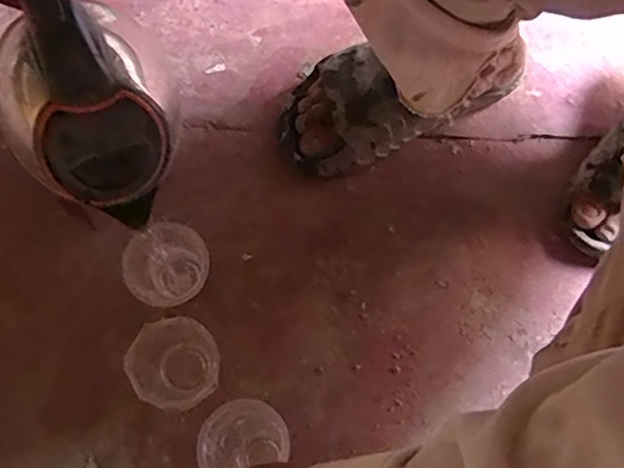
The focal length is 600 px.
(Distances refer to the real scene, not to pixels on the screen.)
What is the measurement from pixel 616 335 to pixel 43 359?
502 millimetres

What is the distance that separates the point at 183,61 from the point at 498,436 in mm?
552

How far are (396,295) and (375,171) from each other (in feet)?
0.450

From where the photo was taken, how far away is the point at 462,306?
60.3 cm

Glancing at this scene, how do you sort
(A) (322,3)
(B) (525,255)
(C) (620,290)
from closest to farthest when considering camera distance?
(C) (620,290) < (B) (525,255) < (A) (322,3)

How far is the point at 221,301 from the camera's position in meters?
0.593

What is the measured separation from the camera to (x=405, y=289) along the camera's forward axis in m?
0.607

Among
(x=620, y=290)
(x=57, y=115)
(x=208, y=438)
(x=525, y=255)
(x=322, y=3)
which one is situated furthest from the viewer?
(x=322, y=3)

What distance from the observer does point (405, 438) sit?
1.842 feet

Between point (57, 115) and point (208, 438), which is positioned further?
point (208, 438)

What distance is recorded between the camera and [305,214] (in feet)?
2.077

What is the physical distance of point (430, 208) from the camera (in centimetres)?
63.4

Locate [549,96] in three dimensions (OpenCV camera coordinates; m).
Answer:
(0.270, -0.156, 0.680)

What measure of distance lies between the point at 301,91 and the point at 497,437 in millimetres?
457

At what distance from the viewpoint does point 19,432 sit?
559 millimetres

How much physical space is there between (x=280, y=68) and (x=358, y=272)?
0.829ft

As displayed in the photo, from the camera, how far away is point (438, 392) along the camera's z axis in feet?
1.887

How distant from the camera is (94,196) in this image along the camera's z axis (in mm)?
440

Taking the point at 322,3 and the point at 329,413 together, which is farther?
the point at 322,3

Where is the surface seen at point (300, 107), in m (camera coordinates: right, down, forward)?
(-0.012, -0.135, 0.639)

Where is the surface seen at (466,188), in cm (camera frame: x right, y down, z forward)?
(16.7, -4.9, 64.5)

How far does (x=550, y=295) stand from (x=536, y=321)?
1.24 inches
